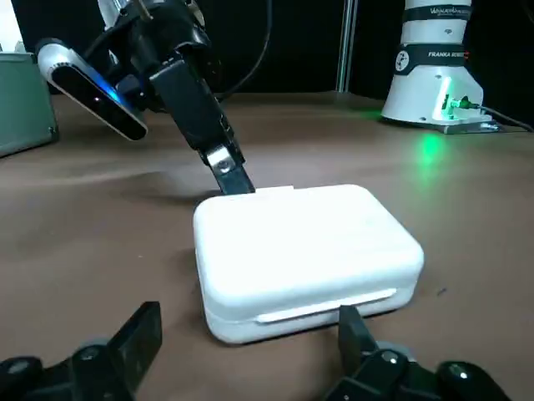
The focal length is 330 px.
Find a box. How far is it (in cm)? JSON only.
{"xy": [286, 255], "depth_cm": 14.6}
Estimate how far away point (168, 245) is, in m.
0.227
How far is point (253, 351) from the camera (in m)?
0.146
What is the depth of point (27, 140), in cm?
42.6
